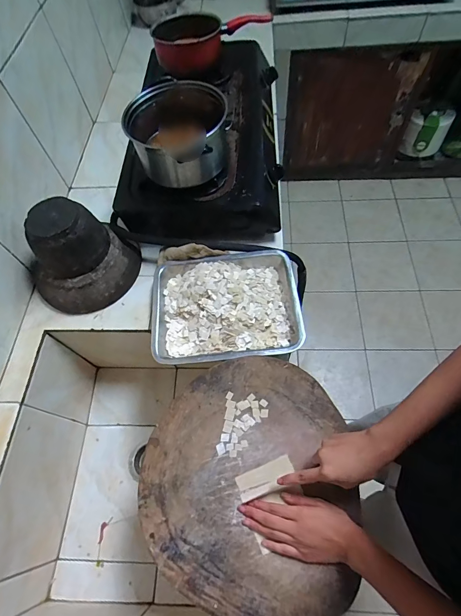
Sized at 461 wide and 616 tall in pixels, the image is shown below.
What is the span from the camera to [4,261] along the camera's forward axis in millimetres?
687

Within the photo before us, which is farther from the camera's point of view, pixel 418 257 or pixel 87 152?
pixel 418 257

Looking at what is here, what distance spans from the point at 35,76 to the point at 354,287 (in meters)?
1.371

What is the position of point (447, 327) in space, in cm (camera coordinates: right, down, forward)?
(93.1, 8.5, 141.4)

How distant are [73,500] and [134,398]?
277mm

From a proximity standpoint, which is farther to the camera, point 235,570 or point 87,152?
point 87,152

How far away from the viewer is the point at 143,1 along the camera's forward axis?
1272mm

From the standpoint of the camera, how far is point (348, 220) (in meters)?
1.712

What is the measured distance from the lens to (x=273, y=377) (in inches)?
23.30

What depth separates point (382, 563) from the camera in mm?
403

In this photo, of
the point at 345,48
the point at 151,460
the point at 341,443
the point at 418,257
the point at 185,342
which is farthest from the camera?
the point at 418,257

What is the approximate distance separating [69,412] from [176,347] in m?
0.371

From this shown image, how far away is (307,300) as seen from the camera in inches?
60.97

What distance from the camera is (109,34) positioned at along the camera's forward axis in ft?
3.654

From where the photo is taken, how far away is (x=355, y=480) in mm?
430

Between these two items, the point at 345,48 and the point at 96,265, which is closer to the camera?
the point at 96,265

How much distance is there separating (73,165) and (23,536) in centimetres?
90.5

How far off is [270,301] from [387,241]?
1229mm

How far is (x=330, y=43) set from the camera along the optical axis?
1257 mm

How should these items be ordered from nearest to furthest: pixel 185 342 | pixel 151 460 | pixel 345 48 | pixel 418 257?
pixel 151 460 < pixel 185 342 < pixel 345 48 < pixel 418 257

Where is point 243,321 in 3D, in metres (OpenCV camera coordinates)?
(0.025, 0.026, 0.653)

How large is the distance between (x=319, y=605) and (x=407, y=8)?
167.5 cm

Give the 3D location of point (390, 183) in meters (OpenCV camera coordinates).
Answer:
(0.858, -0.670, 1.768)
